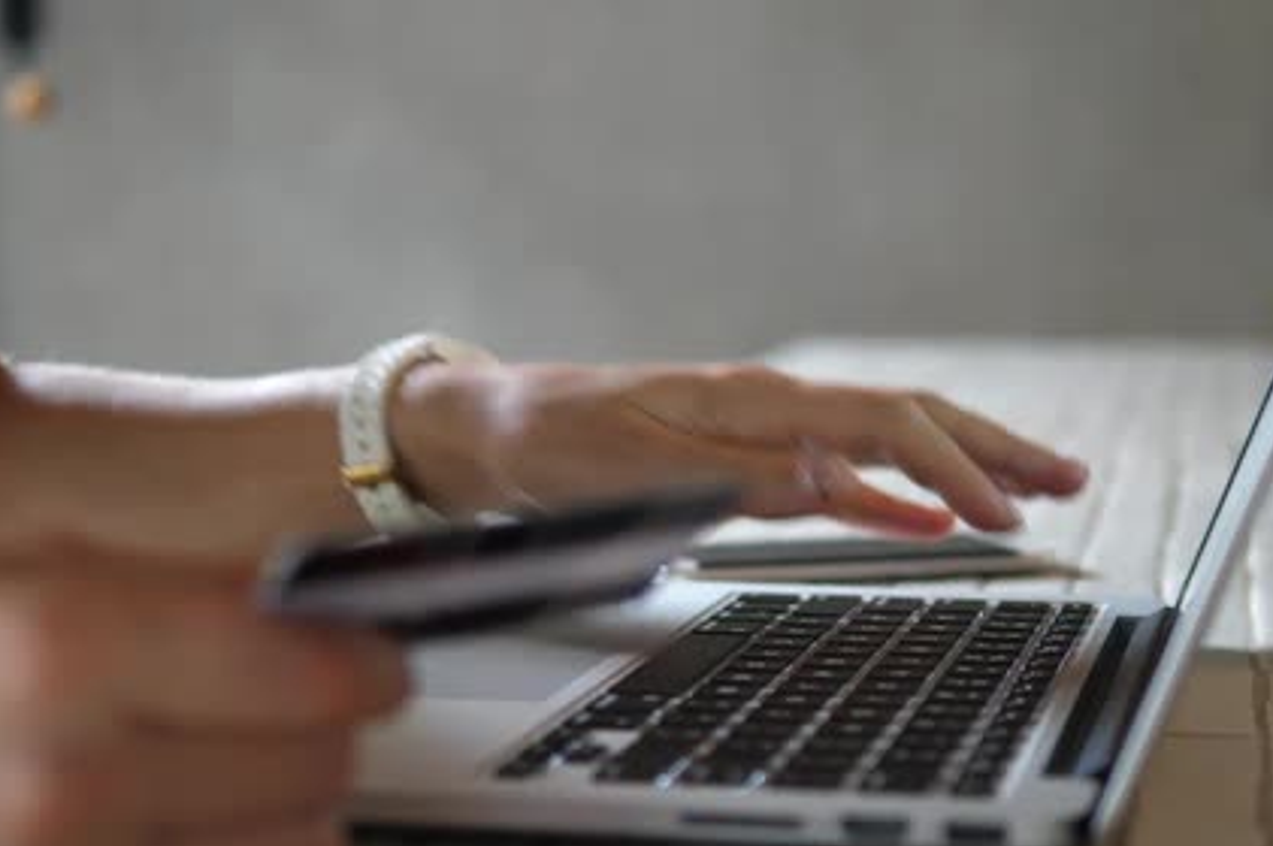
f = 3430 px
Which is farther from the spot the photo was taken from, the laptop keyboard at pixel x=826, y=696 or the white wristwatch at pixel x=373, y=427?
The white wristwatch.
